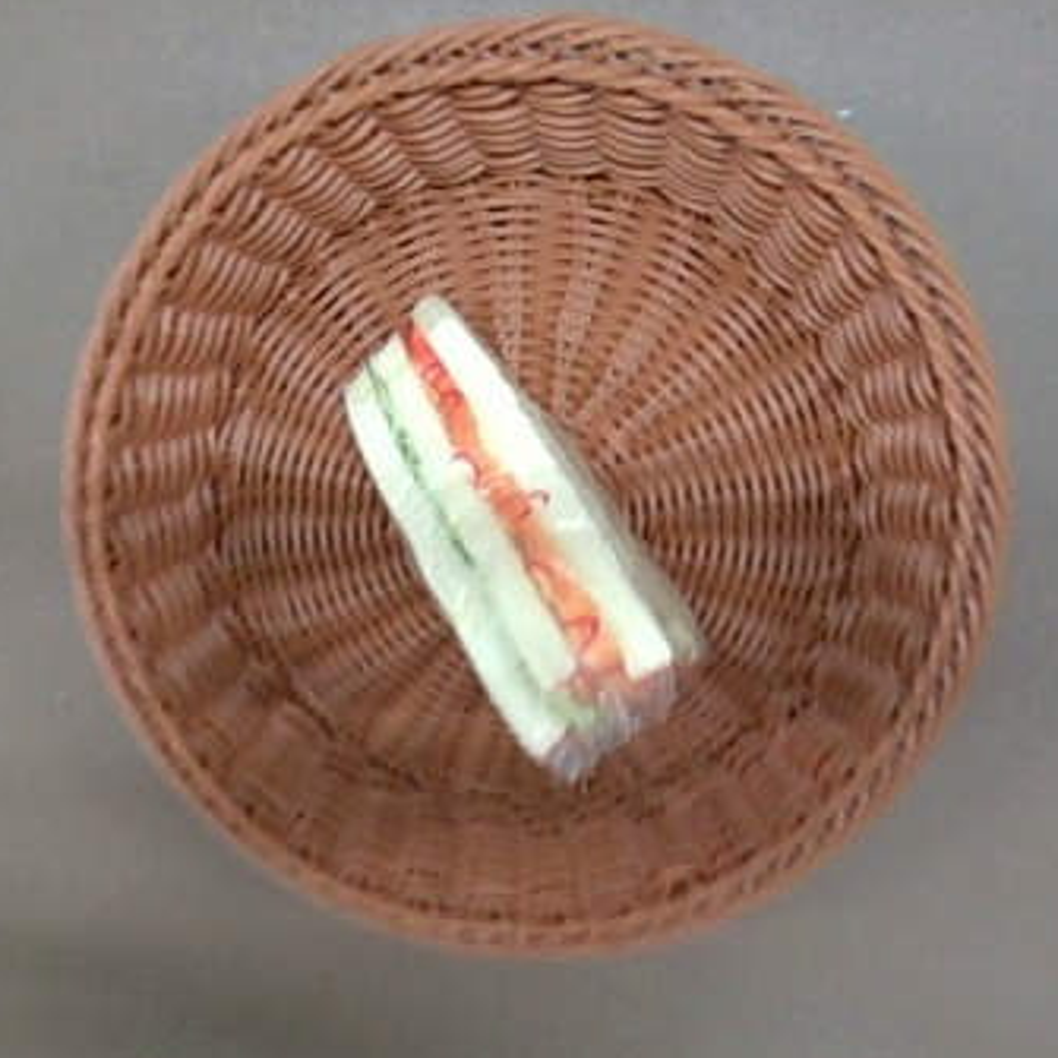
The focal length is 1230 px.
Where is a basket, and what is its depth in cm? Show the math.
Pixel: (690, 263)
Opposite edges: (209, 155), (870, 816)
Apparent size = sqrt((870 - 209)^2 + (816 - 155)^2) = 935 px
Physical size: about 28.7 cm
Depth = focal length * physical size / apparent size = 1230 * 28.7 / 935 = 37.8 cm
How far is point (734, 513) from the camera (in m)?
0.42
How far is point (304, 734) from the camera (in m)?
0.45
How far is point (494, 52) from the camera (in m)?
0.34
